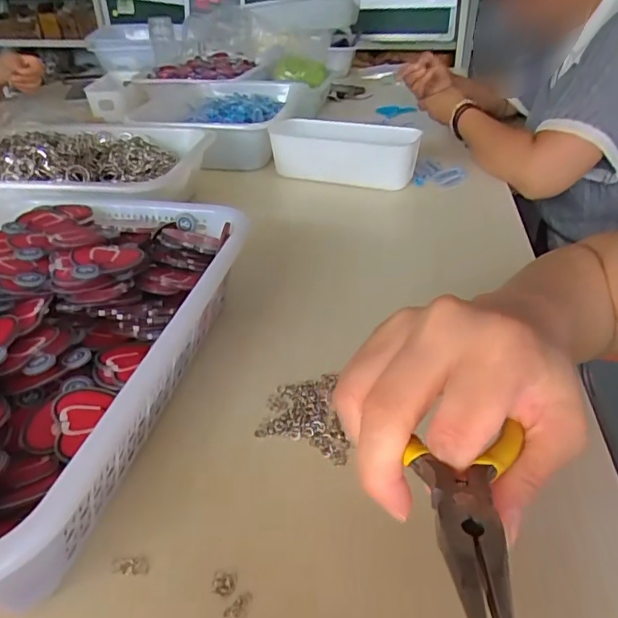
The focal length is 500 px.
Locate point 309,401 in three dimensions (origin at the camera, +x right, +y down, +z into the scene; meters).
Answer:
(0.000, 0.066, 0.361)

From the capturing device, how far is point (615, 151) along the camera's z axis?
0.68 metres

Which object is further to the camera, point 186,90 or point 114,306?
point 186,90

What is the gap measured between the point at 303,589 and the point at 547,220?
0.81 meters

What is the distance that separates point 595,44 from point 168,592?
794mm

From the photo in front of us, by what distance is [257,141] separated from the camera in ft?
2.39

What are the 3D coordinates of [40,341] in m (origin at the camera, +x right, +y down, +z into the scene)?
(-0.179, 0.022, 0.335)

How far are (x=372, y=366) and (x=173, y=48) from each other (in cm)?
150.9

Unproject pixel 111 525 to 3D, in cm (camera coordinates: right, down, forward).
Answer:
(-11.3, 12.4, 28.7)

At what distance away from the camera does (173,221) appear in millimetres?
471

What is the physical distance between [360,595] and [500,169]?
2.034 feet

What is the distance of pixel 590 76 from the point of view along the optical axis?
663 mm

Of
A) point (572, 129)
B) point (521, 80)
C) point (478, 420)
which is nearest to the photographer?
point (478, 420)

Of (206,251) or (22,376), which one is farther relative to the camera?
(206,251)

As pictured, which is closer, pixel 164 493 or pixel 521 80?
pixel 164 493

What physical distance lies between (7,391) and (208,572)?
0.556ft

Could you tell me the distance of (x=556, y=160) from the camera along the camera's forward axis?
676 millimetres

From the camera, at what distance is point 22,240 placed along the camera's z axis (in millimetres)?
398

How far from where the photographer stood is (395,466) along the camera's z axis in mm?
168

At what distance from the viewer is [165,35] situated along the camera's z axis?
141.4 centimetres

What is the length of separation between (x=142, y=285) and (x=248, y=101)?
0.64 metres

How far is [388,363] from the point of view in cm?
18.5

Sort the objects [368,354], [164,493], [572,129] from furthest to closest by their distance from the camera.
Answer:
1. [572,129]
2. [164,493]
3. [368,354]
